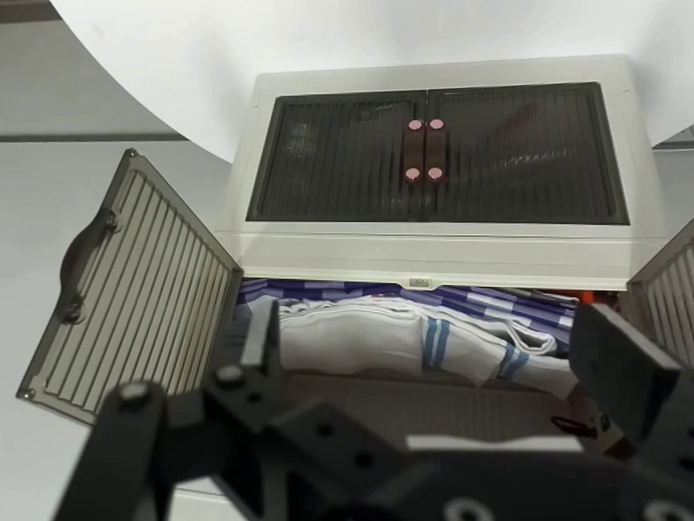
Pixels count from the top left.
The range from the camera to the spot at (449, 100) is 640 mm.
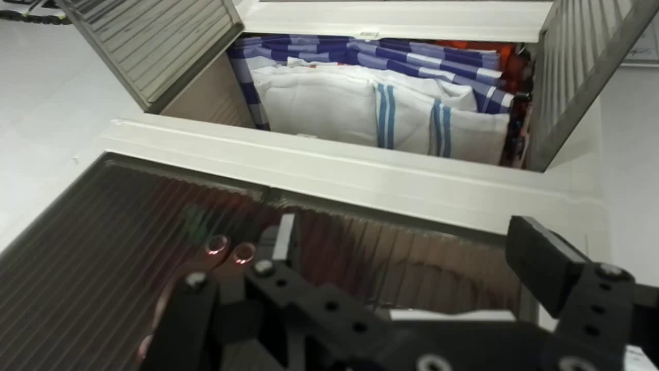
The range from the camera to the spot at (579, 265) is 123 mm.
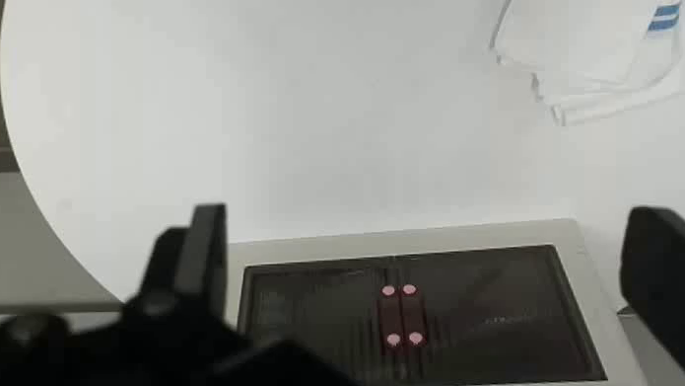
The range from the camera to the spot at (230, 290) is 926 mm.
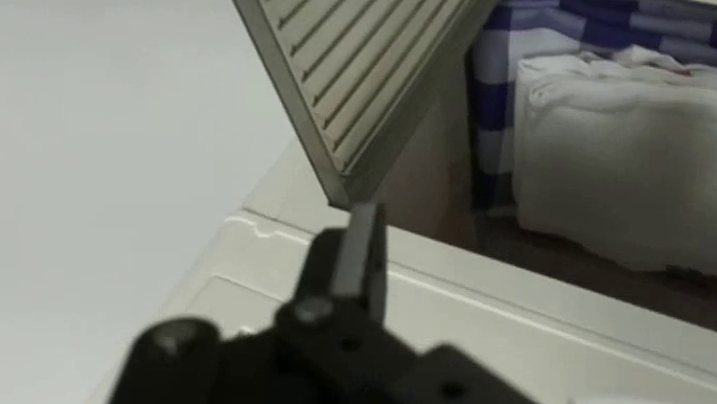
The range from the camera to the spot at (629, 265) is 518 mm.
